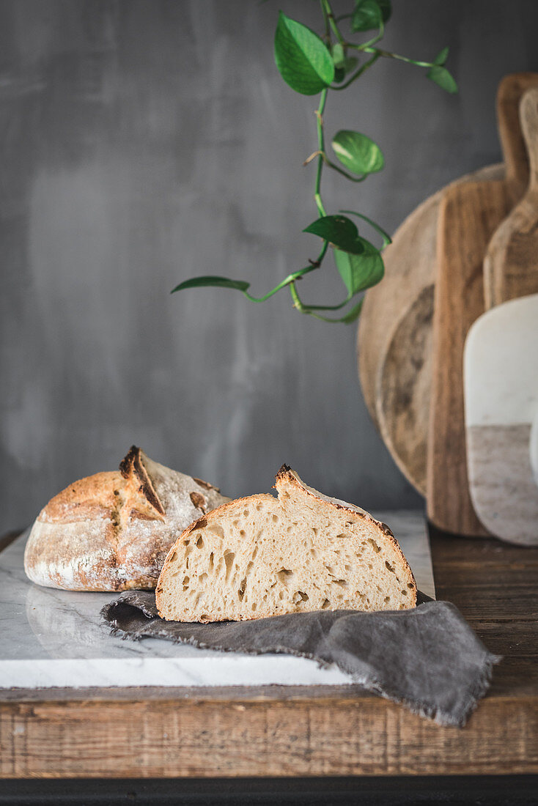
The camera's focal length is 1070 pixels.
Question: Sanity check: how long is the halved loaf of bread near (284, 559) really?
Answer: ~19.3 cm

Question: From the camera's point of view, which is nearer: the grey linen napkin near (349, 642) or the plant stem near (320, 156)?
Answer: The grey linen napkin

